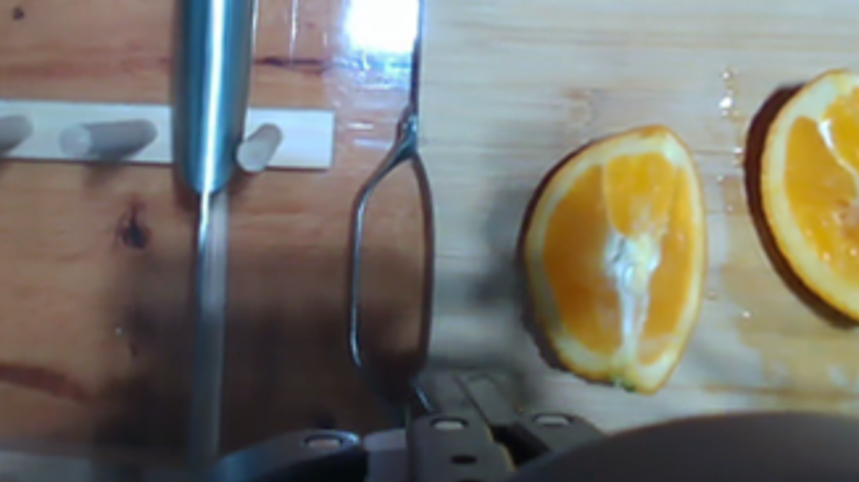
Could you tell me the width of the orange at (615, 233)? Reply in plain English.

The real width of the orange at (615, 233) is roughly 54 mm.

